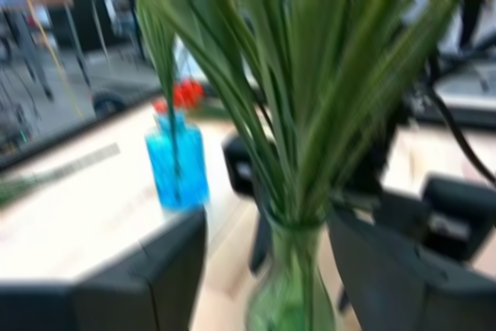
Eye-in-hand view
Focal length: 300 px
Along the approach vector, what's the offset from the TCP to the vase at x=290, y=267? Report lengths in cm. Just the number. 3
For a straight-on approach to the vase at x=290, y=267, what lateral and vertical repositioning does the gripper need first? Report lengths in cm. right: 2 and down: 5
